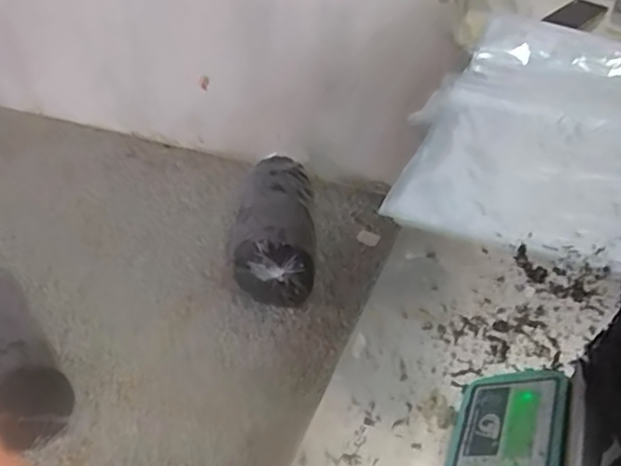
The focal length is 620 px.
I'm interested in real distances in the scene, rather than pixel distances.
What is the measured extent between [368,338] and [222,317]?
92.9cm

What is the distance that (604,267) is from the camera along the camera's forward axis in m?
0.747

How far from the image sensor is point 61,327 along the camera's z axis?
1538 mm

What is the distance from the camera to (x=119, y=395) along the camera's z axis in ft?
4.531

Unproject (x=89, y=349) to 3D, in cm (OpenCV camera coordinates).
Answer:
(-53.4, 28.2, 148.7)

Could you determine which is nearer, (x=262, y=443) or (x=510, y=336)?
(x=510, y=336)

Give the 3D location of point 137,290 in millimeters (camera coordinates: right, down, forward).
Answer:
(-463, 154, 1651)

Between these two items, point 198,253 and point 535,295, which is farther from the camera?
point 198,253

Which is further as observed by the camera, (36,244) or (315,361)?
(36,244)

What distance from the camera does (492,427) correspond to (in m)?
0.529

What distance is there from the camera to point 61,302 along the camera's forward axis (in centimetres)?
162.7

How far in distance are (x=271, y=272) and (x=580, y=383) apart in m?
1.031

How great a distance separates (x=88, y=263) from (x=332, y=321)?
28.71 inches

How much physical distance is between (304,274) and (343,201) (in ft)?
1.426

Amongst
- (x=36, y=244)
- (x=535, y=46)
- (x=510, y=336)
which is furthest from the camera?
(x=36, y=244)

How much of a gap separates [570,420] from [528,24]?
0.883m

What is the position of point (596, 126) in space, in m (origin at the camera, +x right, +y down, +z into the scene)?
(0.448, -0.167, 0.966)

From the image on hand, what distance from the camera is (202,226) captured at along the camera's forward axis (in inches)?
70.78

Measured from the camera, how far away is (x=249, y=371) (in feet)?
4.781

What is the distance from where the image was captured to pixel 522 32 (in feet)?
3.823

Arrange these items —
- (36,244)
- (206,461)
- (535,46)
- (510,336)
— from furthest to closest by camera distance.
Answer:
(36,244) > (206,461) > (535,46) > (510,336)

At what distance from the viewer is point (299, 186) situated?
1.642 metres

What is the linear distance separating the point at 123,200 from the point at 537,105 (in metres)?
1.350
